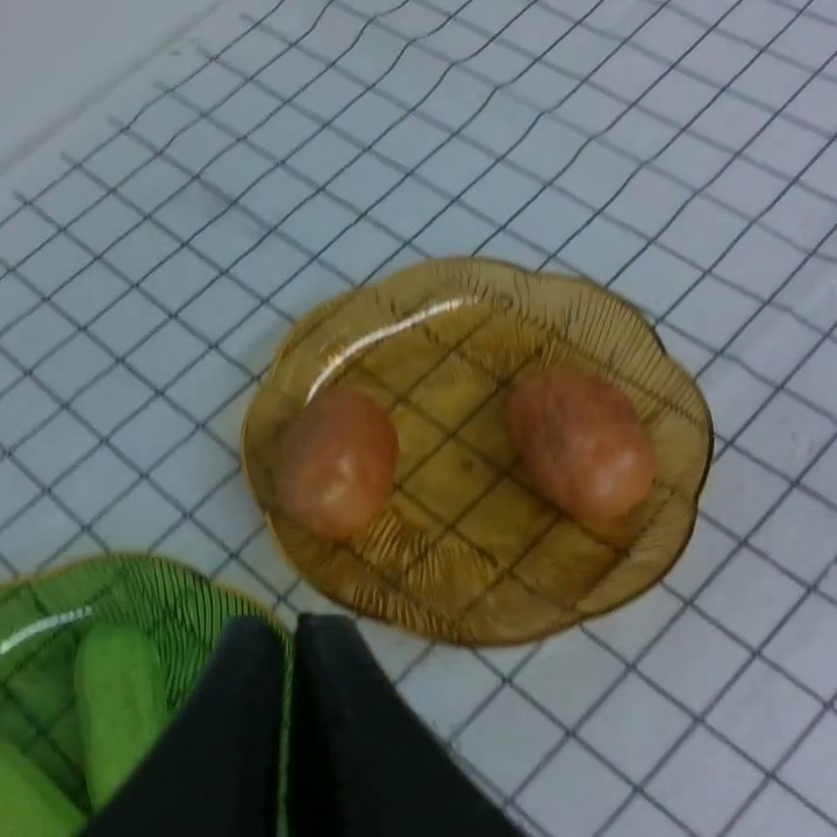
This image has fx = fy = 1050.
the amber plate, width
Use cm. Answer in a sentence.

The breadth of the amber plate is about 24.8cm.

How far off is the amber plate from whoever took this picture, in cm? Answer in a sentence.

Seen from the camera, the amber plate lies at a depth of 57.7cm.

